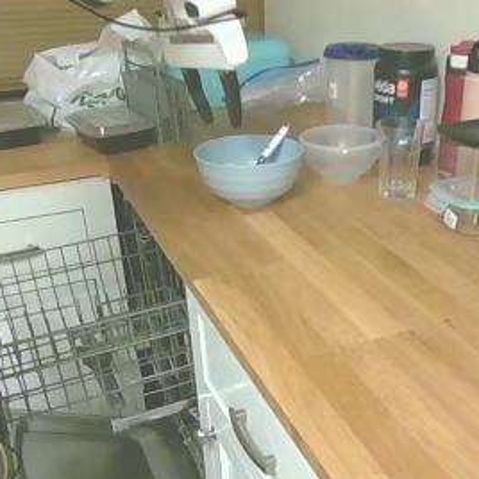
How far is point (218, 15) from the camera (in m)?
1.039
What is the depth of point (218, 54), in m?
1.064
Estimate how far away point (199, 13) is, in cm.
102.5
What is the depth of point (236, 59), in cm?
105.3
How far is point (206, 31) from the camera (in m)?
1.063
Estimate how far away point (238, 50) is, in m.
1.052
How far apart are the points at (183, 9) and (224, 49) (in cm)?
8.7
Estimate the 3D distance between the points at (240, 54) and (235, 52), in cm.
1.0
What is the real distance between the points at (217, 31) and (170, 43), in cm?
15.9
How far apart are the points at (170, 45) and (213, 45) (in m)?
0.130
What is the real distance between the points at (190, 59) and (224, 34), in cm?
12.0
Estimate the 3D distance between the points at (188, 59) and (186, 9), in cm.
10.5
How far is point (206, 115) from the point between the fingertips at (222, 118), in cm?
4.0
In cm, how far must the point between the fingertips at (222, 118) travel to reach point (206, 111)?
4.1
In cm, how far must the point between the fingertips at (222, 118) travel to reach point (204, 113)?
4.1
